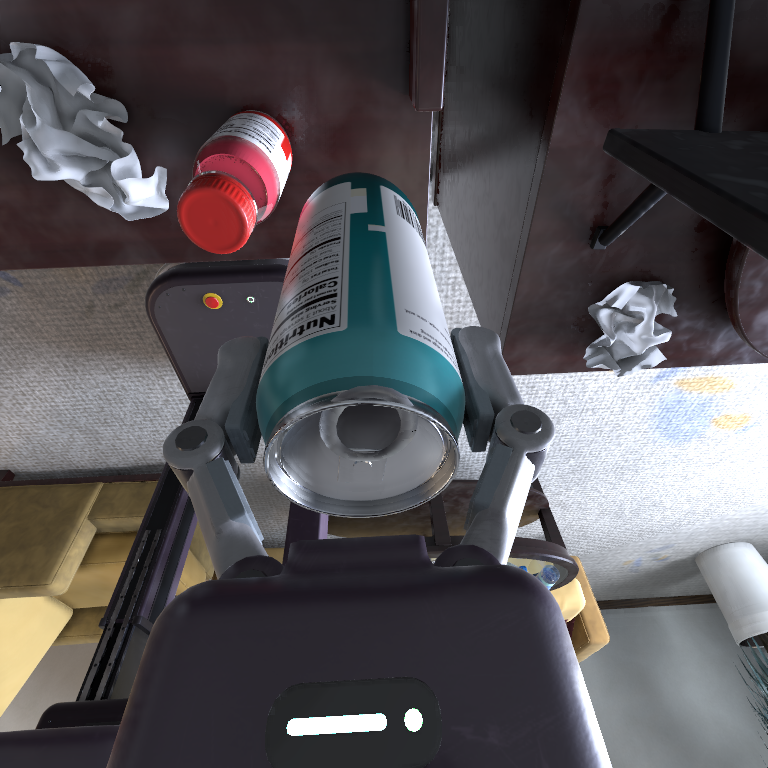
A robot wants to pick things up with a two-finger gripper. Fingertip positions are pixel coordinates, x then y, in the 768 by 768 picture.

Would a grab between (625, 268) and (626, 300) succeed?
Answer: Yes

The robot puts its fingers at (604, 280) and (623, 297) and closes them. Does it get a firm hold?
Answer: Yes

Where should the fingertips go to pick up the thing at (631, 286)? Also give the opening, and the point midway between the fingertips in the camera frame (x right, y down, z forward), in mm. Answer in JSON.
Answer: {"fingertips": [[604, 276], [607, 312]], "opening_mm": 54, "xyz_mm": [264, -105, 494]}

